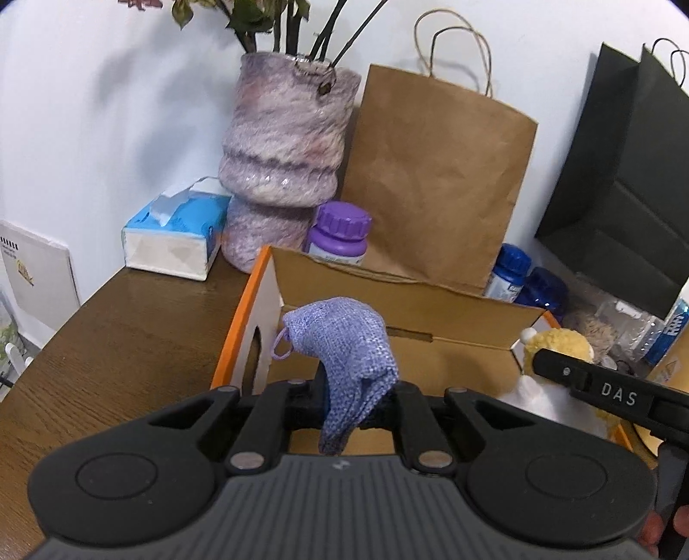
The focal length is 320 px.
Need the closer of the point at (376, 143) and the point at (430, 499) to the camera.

The point at (430, 499) is in front.

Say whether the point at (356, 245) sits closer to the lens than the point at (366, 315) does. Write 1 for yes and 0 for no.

0

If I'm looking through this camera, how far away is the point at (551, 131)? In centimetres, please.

The point at (551, 131) sits about 32.4 centimetres away.

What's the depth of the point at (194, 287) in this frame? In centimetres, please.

The camera is 31.4 centimetres from the point at (194, 287).

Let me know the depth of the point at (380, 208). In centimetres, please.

Depth: 35.0 centimetres.

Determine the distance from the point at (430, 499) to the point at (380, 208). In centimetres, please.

33.0 centimetres

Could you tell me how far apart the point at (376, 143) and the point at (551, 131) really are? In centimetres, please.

That's roughly 24.8 centimetres.

